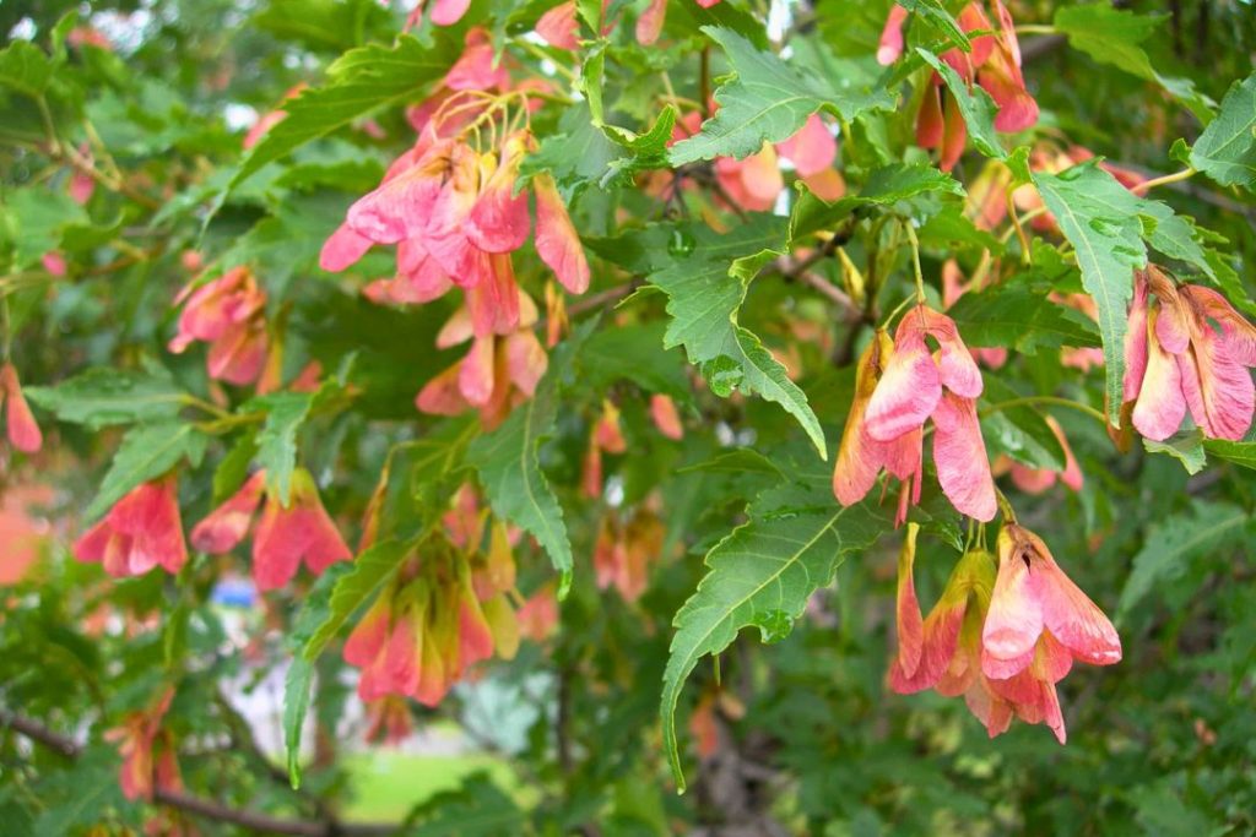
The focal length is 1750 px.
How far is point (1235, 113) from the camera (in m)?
0.30
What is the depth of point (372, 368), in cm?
39.5
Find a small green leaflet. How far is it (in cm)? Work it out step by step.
Pixel: (761, 587)
Endpoints: (660, 711), (860, 505)
Size in the image = √((860 - 660)² + (711 - 505)²) = 287 px
Actual size ≈ 4.7 cm
Distance = focal length · actual size / size in the image = 1750 · 4.7 / 287 = 28.7 cm
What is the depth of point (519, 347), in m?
0.34
